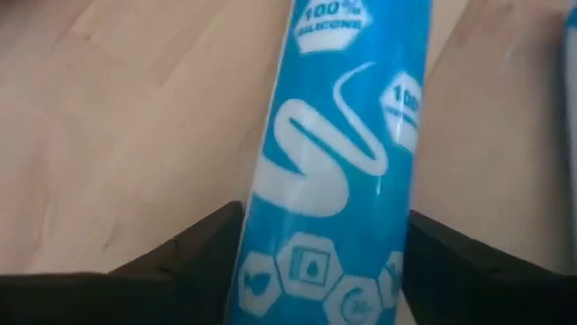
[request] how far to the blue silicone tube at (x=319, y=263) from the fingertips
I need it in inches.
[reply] About 1.4 in
